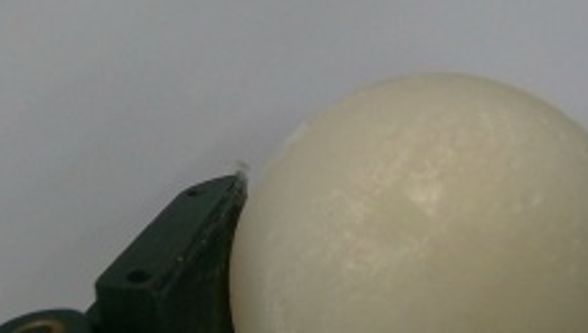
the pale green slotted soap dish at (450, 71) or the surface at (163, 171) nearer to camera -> not in this picture
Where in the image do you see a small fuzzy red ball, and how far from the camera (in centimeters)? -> not in view
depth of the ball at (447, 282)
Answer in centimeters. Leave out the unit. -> 6.9
